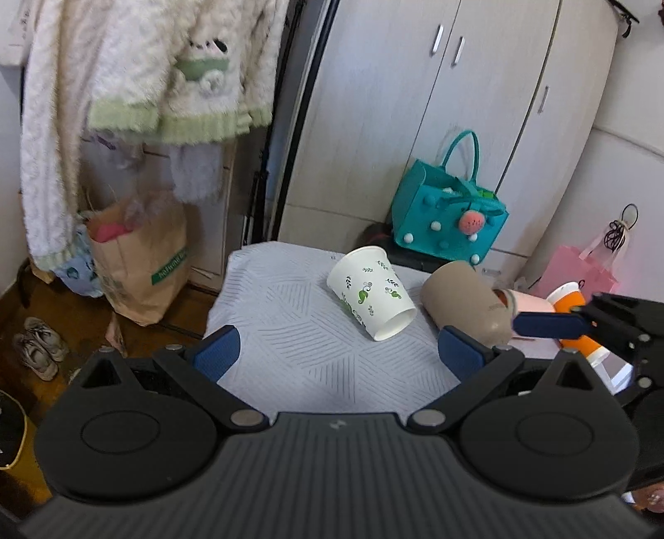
farther object (the tan cup at (465, 305) | the spot at pixel (136, 196)): the spot at pixel (136, 196)
the table at (291, 299) depth from viewpoint: 317 mm
range to the spot at pixel (546, 329): 166 mm
distance from the table at (291, 299) to the tan cup at (465, 305): 181 mm
the spot at pixel (69, 254) camera range: 519 mm
